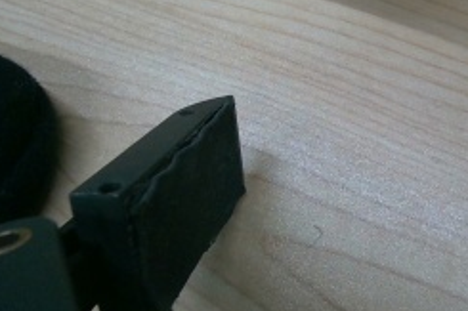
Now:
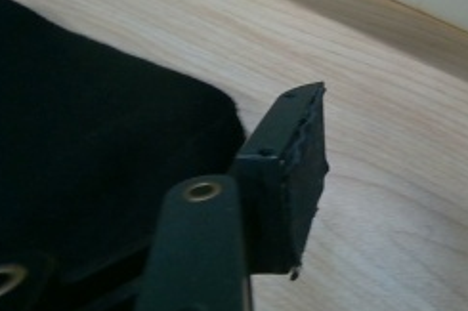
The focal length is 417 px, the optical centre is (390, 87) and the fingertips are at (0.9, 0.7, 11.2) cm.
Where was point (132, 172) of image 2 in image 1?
out of view
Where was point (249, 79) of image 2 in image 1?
[85, 44]
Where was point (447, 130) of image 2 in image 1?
[353, 88]
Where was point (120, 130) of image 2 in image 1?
out of view
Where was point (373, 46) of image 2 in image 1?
out of view
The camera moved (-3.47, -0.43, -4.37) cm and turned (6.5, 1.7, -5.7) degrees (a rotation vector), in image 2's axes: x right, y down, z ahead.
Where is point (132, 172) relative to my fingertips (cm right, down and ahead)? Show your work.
Same point in image 1: out of view, so can't triangulate
Depth ≈ 13.4 cm
Right of the camera = (x - centre x) × depth / focal length = (132 - 390) × 13.4 / 417 = -8.3 cm
Down from the camera = (y - centre y) × depth / focal length = (172 - 87) × 13.4 / 417 = 2.7 cm
Offset = (right, down, depth) - fingertips = (-8.3, 2.7, 13.4) - (0.9, 0.7, 11.2) = (-9.2, 2.0, 2.2) cm
Is that point where the fingertips would close? no
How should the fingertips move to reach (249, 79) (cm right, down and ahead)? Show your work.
Same point in image 1: (85, 44)
Lens distortion: small
Without the rotation = (85, 44) rotated by (-6.5, -1.7, 5.7) degrees = (72, 60)
Disparity in x = 72 - 249 = -177 px
Pixels from centre = 72 - 390 = -318 px
Depth = (focal length × move right - pixels from centre × move ahead) / disparity = (417 × (-3.47) - (-318) × (-4.37)) / (-177) = (-1446.99 - 1389.66) / (-177) = -2836.65 / (-177) = 16.0 cm
Right of the camera = (x - centre x) × depth / focal length = (249 - 390) × 16.0 / 417 = -5.4 cm
Down from the camera = (y - centre y) × depth / focal length = (79 - 87) × 16.0 / 417 = -0.3 cm
Offset = (right, down, depth) - fingertips = (-5.4, -0.3, 16.0) - (0.9, 0.7, 11.2) = (-6.3, -1.0, 4.8) cm
Is that point where the fingertips would close? no
